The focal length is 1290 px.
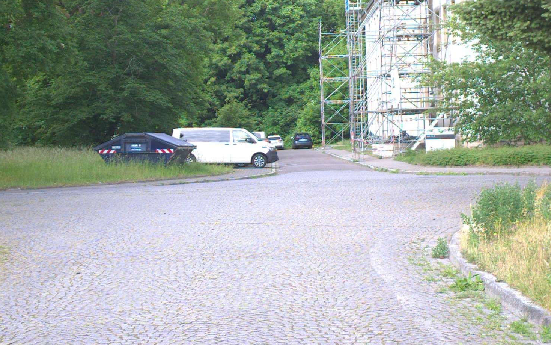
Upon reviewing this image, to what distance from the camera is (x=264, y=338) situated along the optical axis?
9.77 metres

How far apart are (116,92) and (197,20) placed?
7121 millimetres

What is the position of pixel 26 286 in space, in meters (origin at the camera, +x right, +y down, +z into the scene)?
(-2.78, 1.26, 14.39)

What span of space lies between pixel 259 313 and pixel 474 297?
2.47m

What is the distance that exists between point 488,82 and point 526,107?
175 centimetres

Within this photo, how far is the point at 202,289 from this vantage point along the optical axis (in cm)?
1329

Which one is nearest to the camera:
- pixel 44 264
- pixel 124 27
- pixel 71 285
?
pixel 71 285

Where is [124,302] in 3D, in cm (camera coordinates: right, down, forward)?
(-148, 126, 1262)

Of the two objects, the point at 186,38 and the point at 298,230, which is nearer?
the point at 298,230

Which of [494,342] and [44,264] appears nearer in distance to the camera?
[494,342]

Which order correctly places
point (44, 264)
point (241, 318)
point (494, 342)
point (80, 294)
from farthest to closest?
point (44, 264) → point (80, 294) → point (241, 318) → point (494, 342)

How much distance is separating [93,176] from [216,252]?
27.8 meters

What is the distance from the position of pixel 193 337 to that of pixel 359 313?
1.90 meters

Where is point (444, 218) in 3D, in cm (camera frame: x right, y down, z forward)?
(295, 80, 2242)

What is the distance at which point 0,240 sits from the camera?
68.9 feet

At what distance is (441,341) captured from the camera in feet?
31.5

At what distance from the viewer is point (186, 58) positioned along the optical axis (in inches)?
3040

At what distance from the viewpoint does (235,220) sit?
23.1 metres

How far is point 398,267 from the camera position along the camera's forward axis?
1492 cm

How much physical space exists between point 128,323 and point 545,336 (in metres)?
3.45

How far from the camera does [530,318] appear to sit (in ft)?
35.8

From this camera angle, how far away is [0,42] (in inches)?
2636

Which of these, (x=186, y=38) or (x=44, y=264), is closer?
(x=44, y=264)
